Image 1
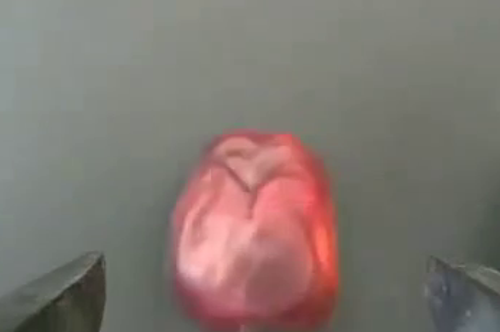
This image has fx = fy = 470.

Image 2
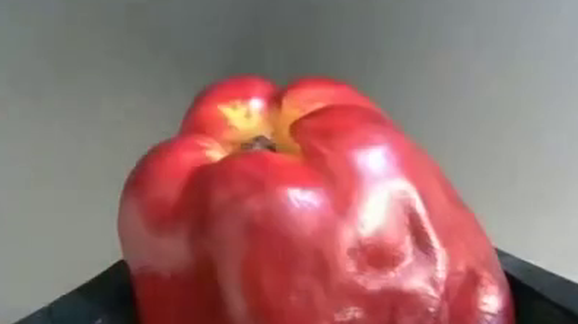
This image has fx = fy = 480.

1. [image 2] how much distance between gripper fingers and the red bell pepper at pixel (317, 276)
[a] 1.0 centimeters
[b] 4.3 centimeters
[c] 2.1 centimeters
b
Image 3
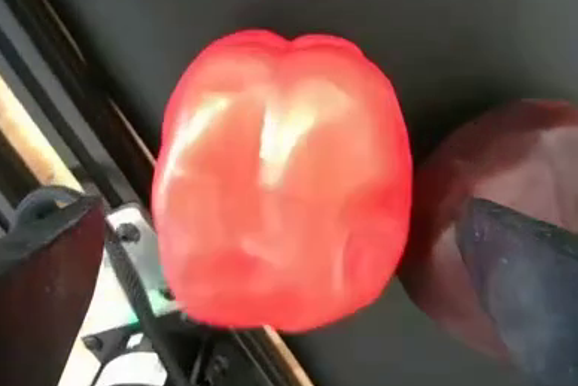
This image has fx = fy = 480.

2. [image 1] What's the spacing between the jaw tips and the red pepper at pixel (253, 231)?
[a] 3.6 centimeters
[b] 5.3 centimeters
a
